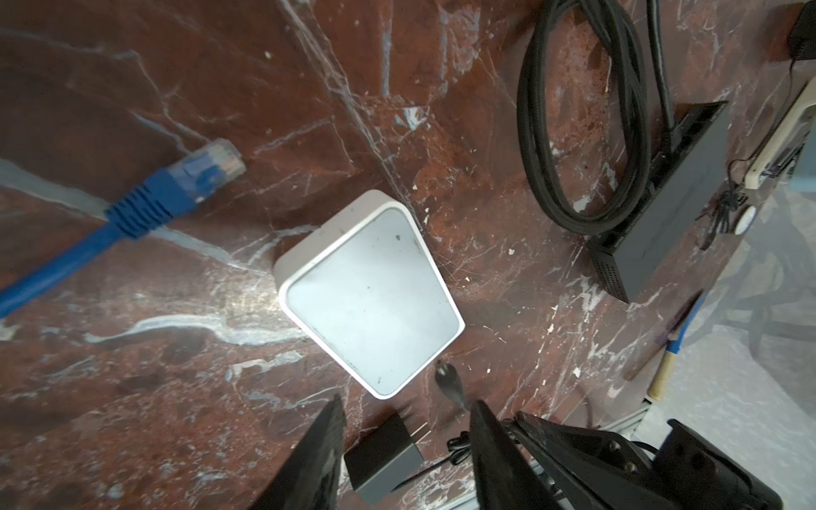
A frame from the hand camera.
<question>If y coordinates were measured upward from the bottom edge of the photo, which of the black adapter block @ x=381, y=459 or the switch would have the smaller y?
A) the switch
B) the black adapter block</question>
<answer>B) the black adapter block</answer>
<question>Adding atmospheric haze in post, where far objects fade toward gray, which of the plug or the switch would fade more toward gray?
A) the switch
B) the plug</question>
<answer>B) the plug</answer>
<question>Moving your eyes upward from the bottom of the picture, which do you hit first: the plug or the switch?
A) the plug
B) the switch</question>
<answer>A) the plug</answer>
